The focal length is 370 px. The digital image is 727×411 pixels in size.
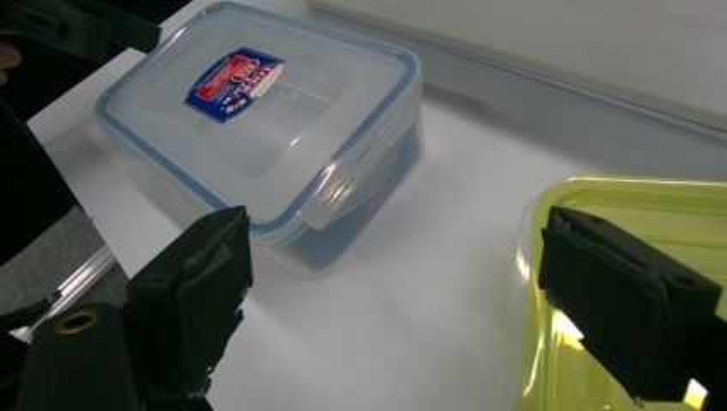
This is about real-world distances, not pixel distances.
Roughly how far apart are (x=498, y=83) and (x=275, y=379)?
0.757 ft

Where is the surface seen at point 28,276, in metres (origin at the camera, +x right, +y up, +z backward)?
(-1.162, -0.249, -1.286)

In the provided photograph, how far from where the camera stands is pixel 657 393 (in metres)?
0.065

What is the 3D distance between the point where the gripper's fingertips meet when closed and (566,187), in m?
0.084

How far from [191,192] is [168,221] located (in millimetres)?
102

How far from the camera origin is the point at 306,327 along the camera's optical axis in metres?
0.201

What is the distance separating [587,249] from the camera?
3.01 inches

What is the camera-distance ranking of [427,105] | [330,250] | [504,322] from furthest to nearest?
[427,105]
[330,250]
[504,322]

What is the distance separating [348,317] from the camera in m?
0.198

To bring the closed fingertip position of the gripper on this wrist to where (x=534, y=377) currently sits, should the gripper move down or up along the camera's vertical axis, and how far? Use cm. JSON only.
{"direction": "down", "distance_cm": 4.9}

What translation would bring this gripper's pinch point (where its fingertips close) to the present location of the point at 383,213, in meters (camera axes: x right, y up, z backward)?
(0.003, 0.002, -0.113)

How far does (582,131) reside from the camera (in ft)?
0.723

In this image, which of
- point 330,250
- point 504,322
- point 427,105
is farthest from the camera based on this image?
point 427,105

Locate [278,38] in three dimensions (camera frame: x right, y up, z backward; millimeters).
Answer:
(-51, 100, -223)

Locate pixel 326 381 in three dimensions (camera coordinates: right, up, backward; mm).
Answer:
(-18, -88, -185)

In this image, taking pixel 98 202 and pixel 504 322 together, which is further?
pixel 98 202

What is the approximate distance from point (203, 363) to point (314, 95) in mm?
147

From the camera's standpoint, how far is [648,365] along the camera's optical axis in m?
0.064

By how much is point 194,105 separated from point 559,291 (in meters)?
0.204

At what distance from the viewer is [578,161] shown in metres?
0.211

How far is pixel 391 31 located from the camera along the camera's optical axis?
1.002ft

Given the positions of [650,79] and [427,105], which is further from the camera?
[427,105]

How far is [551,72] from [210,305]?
24.4 centimetres

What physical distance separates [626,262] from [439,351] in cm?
12.6

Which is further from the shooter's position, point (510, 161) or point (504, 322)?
point (510, 161)

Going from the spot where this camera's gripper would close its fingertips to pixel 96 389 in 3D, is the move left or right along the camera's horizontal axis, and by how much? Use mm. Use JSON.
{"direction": "left", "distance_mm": 44}

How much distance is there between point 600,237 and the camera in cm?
7.7
